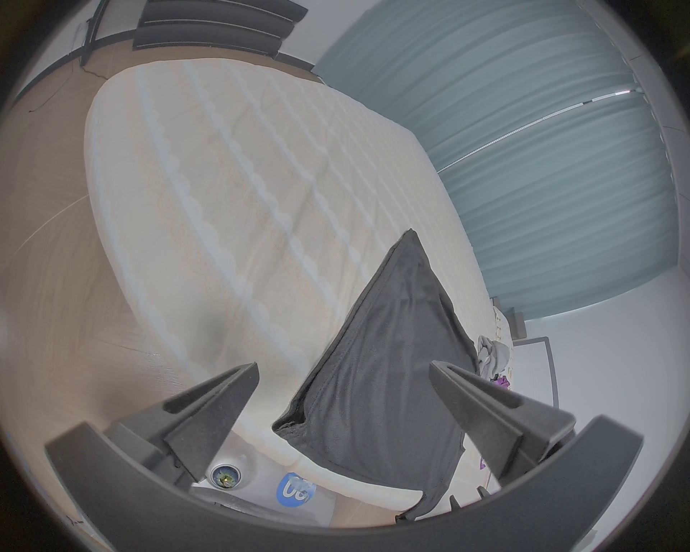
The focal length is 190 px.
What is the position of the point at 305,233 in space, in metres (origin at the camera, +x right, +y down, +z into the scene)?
(-0.046, -0.050, 0.213)

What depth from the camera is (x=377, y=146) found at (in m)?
0.462

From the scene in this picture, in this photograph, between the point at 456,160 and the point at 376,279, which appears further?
the point at 456,160

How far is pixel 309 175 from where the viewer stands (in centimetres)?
24.1

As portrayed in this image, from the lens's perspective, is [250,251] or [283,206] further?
[283,206]

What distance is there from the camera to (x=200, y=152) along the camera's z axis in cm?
14.1

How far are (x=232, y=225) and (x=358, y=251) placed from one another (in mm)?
169

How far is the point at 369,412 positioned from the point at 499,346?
739mm

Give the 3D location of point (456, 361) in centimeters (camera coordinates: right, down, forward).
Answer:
(29.4, 22.4, 42.1)

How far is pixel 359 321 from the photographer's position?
22.9 cm

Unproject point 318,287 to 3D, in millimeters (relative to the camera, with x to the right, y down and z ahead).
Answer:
(-29, 12, 208)

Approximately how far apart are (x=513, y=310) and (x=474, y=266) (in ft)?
3.702

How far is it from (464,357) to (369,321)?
42.6 centimetres

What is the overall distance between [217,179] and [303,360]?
7.91 inches

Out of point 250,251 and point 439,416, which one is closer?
point 250,251

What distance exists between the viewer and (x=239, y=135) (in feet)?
0.577

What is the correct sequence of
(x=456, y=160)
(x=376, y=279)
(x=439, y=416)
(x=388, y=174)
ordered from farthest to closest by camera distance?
(x=456, y=160)
(x=388, y=174)
(x=439, y=416)
(x=376, y=279)

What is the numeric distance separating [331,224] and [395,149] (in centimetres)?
54.9

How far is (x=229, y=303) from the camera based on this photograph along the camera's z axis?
0.141m

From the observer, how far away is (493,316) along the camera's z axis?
1.217 m

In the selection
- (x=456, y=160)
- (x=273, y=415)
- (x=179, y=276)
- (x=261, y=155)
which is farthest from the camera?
(x=456, y=160)

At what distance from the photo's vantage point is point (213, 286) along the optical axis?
0.443ft

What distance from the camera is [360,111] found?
19.22 inches
